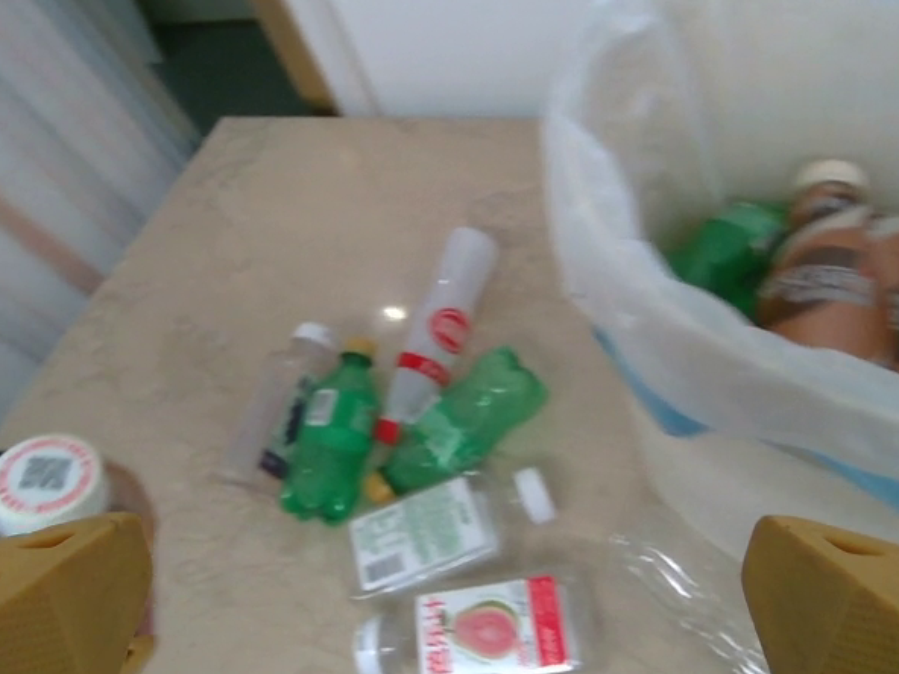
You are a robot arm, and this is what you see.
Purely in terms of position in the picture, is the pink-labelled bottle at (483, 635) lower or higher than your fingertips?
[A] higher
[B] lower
[B]
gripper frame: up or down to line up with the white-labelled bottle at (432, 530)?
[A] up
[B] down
[B]
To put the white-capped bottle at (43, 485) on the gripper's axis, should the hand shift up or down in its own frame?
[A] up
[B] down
[B]
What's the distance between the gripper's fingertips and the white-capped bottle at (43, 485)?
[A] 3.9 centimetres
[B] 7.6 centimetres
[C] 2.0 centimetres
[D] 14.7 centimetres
[D]
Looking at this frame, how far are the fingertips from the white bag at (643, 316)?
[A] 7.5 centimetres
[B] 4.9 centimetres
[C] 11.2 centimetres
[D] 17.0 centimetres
[C]
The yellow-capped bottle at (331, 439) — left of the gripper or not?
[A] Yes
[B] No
[A]
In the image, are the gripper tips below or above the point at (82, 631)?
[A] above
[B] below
[A]
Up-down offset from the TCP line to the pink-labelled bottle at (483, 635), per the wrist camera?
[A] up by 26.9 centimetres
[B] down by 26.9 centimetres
[B]
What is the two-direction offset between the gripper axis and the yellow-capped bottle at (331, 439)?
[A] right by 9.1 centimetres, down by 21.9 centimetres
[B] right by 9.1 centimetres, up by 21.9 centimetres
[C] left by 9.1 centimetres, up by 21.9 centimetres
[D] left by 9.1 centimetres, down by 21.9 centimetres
[D]
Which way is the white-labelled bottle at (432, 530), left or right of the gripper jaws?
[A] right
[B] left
[B]
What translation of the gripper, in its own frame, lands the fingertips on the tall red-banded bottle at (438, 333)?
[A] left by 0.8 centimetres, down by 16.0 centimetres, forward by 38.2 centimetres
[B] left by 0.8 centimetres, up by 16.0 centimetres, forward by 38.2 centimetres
[A]
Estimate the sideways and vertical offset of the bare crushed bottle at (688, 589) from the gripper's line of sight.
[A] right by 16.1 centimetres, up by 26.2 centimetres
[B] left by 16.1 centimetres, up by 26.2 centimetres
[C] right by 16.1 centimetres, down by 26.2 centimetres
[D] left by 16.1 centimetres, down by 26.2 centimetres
[C]
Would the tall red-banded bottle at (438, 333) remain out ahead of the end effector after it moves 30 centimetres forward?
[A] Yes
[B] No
[A]
